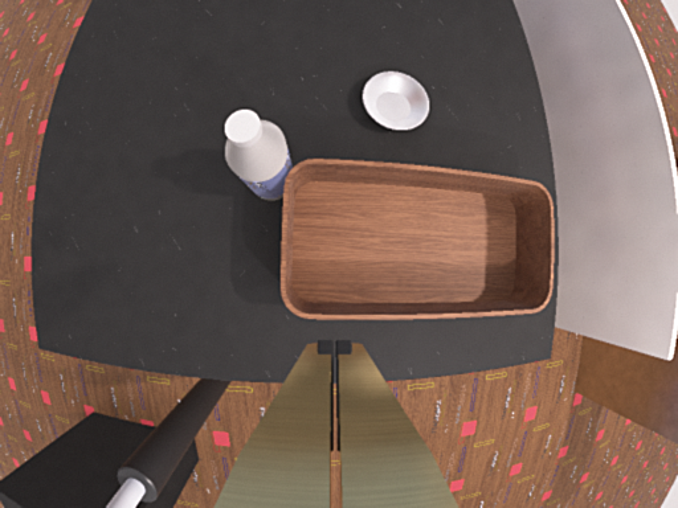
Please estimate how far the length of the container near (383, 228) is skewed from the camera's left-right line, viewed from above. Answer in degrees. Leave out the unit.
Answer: 2
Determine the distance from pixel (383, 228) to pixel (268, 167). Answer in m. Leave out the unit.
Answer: 0.196
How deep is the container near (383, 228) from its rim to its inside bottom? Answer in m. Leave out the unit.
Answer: 0.087
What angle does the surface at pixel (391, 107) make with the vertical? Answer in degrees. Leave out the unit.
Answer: 90
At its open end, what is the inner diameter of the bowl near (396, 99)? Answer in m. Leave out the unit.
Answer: 0.094
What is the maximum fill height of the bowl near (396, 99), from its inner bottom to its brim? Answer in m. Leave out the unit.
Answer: 0.022
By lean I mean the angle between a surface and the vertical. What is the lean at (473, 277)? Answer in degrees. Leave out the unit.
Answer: 90
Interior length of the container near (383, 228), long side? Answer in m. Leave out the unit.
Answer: 0.343
